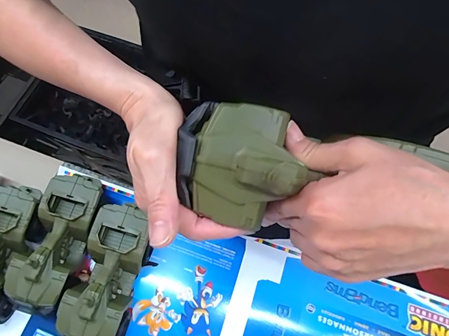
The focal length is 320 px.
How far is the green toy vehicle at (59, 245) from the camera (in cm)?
44.7
